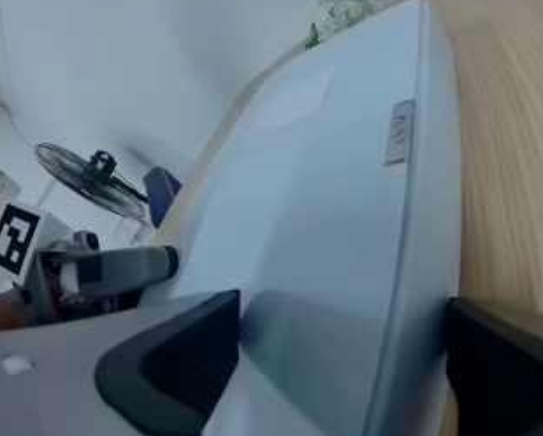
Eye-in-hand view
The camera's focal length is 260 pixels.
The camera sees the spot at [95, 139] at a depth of 1.65 metres.
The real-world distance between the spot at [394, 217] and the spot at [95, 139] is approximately 2.05 metres.
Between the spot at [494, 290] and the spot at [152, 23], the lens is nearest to the spot at [494, 290].
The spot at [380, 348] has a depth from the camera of 0.06 metres.
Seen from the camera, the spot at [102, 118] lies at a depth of 1.50 metres.
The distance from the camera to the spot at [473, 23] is 0.16 metres.
